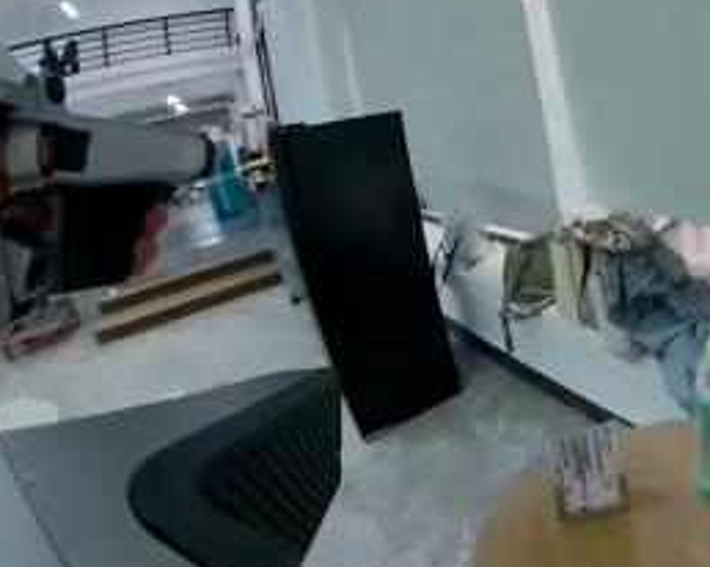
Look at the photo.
> What's the distance between the surface at x=427, y=216 and the surface at x=639, y=328? Tell me briefly.
Between the surface at x=427, y=216 and the surface at x=639, y=328, the distance is 1.64 metres.
> Is the surface at x=235, y=293 in excess of 2 metres from the lens?
yes
> Estimate depth: the surface at x=183, y=271. Tell me briefly.
The camera sees the surface at x=183, y=271 at a depth of 3.67 metres.
> What distance is the surface at x=328, y=183 from the camera at? Tell me briefly.
The estimated depth of the surface at x=328, y=183 from the camera is 1.26 metres.
